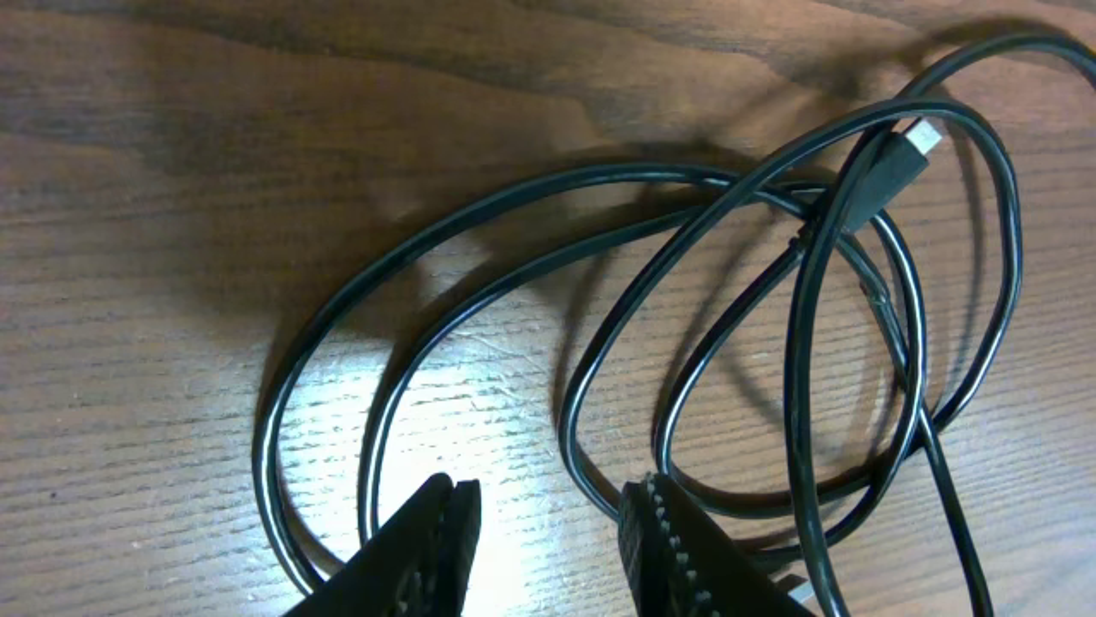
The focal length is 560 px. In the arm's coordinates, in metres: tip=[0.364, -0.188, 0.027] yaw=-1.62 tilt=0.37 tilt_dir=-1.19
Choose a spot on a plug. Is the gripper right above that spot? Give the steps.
Plug: pixel (877, 172)
Spot straight below the gripper: (495, 411)
Gap right in the image ≈ 0.090 m
Gap up in the image ≈ 0.052 m
Image right, in the arm's axes = (cos(yaw), sin(yaw)) = (cos(-1.62), sin(-1.62)) = (-0.049, -0.999)
Image up, in the arm's axes = (-sin(yaw), cos(yaw)) = (0.999, -0.049)
Move = gap right × image right + gap up × image up = 0.090 × (-0.049, -0.999) + 0.052 × (0.999, -0.049) = (0.048, -0.092) m
Goal = tip + move = (0.364, -0.188) + (0.048, -0.092) = (0.412, -0.280) m
Length of the move = √(0.048² + (-0.092)²) = 0.104 m
Lined up (within 0.02 m)? 0.104 ≥ 0.02, so no
